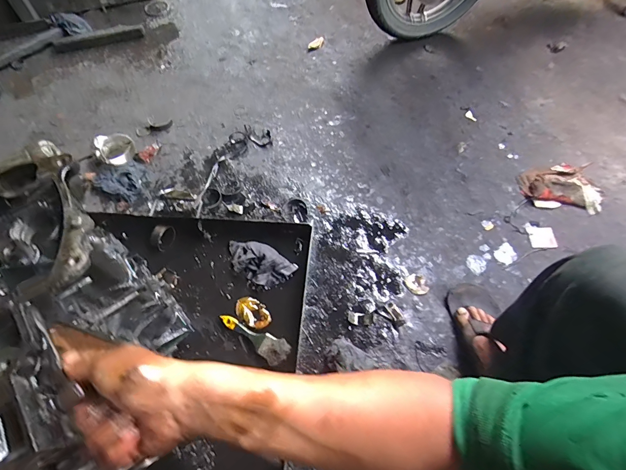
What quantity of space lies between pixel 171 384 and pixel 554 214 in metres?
1.016

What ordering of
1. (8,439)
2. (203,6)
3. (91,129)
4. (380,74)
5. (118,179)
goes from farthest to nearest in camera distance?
(203,6) > (380,74) > (91,129) > (118,179) > (8,439)

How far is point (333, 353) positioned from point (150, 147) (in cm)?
82.3

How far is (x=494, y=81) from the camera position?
47.85 inches

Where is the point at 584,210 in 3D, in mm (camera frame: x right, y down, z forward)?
(742, -67, 931)

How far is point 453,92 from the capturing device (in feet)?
3.967

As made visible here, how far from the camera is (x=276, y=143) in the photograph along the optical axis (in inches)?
42.54

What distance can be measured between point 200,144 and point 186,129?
90 mm

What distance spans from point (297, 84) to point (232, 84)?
0.235 metres

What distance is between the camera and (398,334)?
782mm

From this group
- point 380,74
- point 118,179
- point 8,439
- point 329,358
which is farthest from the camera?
point 380,74

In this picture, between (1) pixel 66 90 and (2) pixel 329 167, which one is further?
(1) pixel 66 90

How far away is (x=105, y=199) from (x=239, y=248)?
1.462ft

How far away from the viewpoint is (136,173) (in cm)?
101.5

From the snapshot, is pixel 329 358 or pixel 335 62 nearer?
pixel 329 358

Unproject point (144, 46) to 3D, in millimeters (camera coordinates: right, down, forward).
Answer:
(-667, -743, 1347)

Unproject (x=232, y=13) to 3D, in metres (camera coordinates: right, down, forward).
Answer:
(-0.342, -0.941, 1.452)

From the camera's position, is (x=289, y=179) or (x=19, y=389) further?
(x=289, y=179)

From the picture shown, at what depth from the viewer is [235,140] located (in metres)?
1.082

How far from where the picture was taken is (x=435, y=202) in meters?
0.963

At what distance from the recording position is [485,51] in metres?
1.311

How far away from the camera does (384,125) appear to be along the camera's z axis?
1117 mm

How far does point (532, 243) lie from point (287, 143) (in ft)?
2.456
